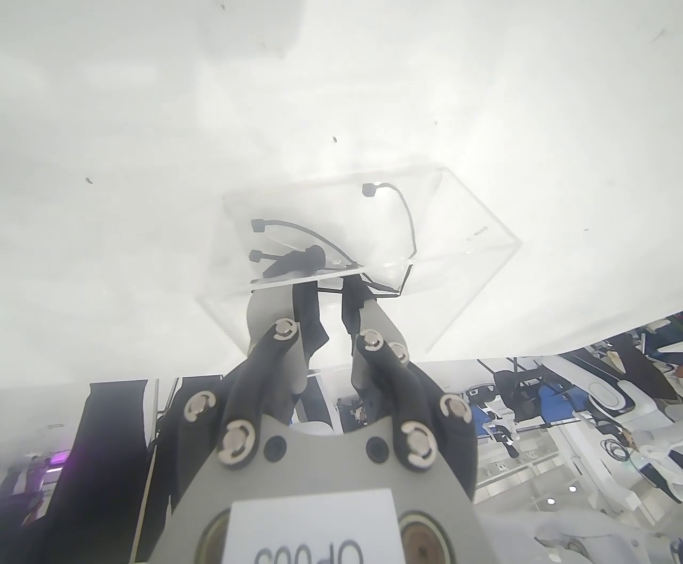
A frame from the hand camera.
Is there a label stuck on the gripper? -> Yes, a white one.
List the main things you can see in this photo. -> Gripper, clear plastic container, black cables, white surface, cluttered room
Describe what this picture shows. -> A grey and black gripper reaches toward a clear plastic container with thin black cables on a white surface, with a cluttered room in the background.
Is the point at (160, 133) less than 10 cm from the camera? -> yes
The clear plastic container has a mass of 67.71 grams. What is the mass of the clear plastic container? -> The clear plastic container has a mass of 67.71 grams.
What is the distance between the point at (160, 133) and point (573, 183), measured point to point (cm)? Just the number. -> 17.4
